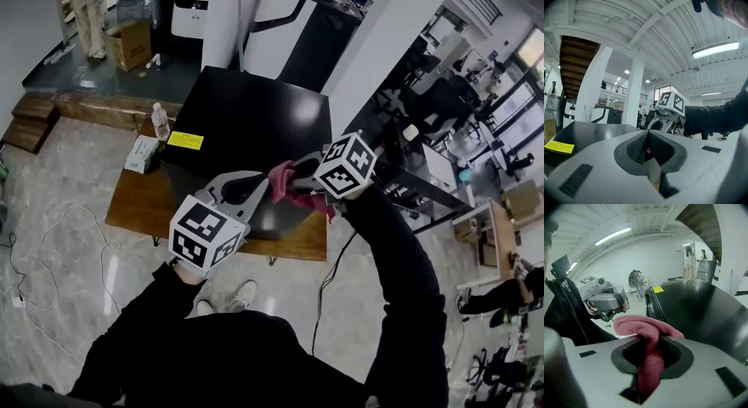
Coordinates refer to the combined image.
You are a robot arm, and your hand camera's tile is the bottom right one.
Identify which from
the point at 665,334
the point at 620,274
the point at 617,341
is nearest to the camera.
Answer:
the point at 617,341

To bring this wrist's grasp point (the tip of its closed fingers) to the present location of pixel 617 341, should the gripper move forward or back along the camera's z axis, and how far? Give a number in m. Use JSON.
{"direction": "back", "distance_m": 0.034}

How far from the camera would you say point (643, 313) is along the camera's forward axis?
7.033 ft

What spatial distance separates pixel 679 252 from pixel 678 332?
3.86 meters

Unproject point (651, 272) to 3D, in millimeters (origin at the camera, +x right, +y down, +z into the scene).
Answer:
(281, -1754, 2911)

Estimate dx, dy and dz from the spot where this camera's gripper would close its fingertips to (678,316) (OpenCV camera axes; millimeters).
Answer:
(80, -24, 31)

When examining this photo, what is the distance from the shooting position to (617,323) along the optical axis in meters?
0.10

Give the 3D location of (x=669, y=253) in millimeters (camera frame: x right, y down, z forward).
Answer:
(1111, -2608, 2289)

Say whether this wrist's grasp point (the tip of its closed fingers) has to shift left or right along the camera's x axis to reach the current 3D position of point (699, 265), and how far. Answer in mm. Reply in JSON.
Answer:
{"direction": "right", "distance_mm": 1822}

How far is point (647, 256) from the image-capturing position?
7.879ft

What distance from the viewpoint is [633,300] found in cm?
291.6

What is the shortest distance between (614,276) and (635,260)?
140.6 centimetres

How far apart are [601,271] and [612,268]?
72.2cm

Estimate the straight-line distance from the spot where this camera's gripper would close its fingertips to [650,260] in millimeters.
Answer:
3346

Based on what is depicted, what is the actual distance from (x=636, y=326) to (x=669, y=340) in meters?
0.06

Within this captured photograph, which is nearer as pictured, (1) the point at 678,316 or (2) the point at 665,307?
(1) the point at 678,316

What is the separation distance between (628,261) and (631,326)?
11.179 ft

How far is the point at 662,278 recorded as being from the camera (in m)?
3.10

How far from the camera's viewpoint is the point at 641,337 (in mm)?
93

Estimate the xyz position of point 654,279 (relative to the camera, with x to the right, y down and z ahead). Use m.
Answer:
(0.456, -1.488, 3.122)

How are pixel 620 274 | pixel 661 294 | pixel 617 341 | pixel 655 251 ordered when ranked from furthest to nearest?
pixel 620 274 → pixel 655 251 → pixel 661 294 → pixel 617 341

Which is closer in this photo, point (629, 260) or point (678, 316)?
point (678, 316)

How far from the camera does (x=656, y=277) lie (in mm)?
3085

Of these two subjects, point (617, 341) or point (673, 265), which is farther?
point (673, 265)

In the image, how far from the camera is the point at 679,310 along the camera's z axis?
6.01 inches

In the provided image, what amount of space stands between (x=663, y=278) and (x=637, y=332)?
11.630 ft

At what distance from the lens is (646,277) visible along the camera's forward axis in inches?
116.80
